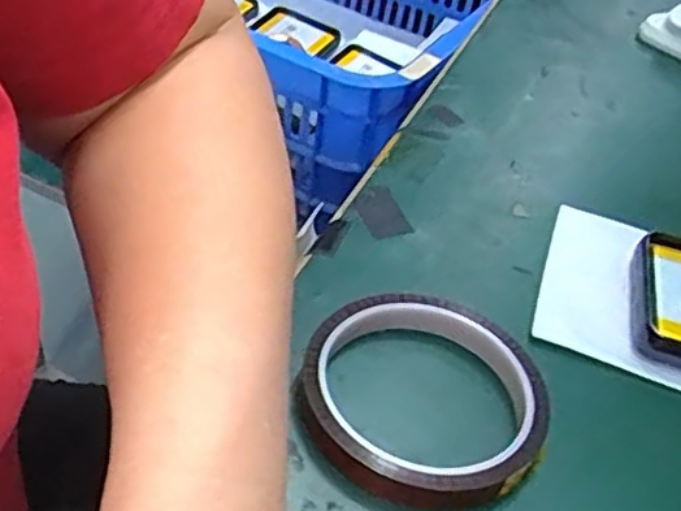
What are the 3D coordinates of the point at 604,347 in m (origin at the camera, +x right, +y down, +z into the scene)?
(0.111, 0.040, 0.346)

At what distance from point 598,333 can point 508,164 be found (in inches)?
4.77

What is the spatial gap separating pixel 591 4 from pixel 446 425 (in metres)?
0.381

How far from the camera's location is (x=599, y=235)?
0.404 m

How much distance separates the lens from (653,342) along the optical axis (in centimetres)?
34.6

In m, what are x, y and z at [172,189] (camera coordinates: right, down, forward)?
(-0.058, -0.023, 0.266)

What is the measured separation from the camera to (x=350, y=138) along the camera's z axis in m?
0.598

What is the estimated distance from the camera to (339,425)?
284mm

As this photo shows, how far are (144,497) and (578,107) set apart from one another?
1.277ft

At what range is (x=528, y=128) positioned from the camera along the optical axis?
1.549 ft

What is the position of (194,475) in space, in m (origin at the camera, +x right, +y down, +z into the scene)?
(-0.038, 0.057, 0.199)

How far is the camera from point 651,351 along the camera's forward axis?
0.346 metres

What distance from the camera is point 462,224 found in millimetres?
395

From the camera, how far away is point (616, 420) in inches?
12.84

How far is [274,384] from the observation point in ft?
0.780

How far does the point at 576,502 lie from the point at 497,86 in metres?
0.291
